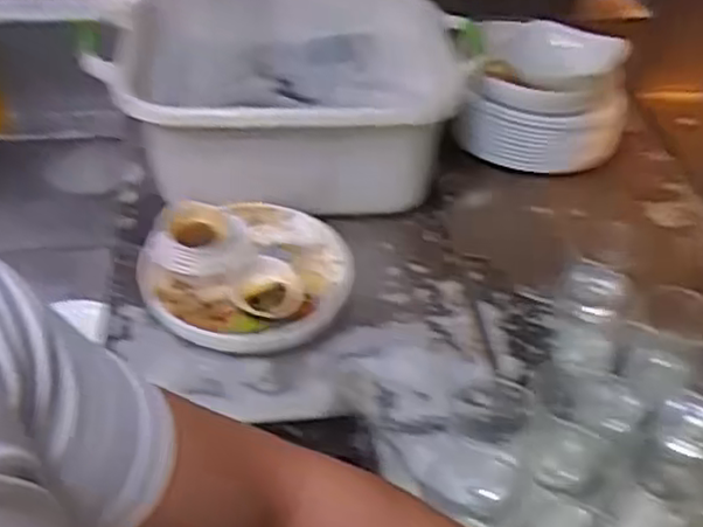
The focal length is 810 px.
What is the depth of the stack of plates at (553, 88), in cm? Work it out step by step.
Opposite edges: (458, 112), (628, 111)
True span: about 23.1 cm
Span in pixels = sqrt((628 - 458)^2 + (112 - 111)^2) = 170 px
Depth = focal length * true span / span in pixels = 810 * 23.1 / 170 = 110.1 cm
